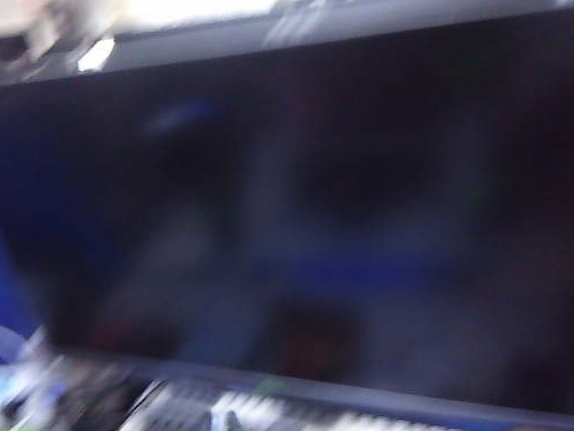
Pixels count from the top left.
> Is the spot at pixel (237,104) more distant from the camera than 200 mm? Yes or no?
Yes.
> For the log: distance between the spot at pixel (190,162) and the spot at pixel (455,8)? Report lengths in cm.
23.6 cm.
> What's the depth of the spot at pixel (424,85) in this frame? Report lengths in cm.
37.7 cm.
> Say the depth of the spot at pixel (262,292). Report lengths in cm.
48.8 cm.
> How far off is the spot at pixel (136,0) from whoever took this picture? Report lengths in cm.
348.2 cm.
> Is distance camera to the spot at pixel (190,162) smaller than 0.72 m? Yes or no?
Yes.
